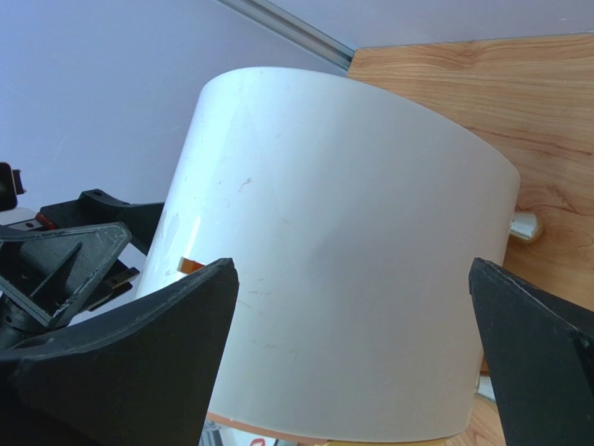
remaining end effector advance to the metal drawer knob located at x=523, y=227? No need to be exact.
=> 0.11 m.
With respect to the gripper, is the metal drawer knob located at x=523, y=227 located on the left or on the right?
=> Right.
